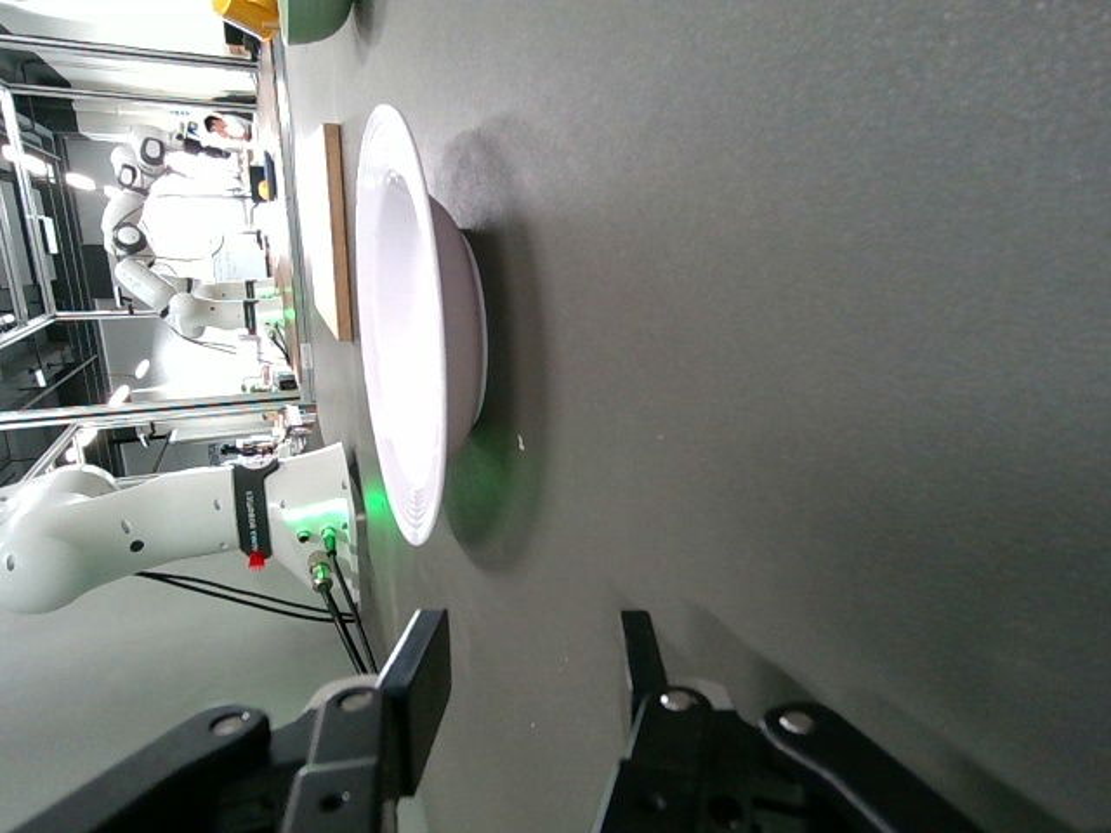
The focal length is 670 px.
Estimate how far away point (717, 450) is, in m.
0.162
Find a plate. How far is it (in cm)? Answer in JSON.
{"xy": [414, 330], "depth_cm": 40.0}
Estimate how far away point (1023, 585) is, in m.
0.098
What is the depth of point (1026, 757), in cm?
10.0
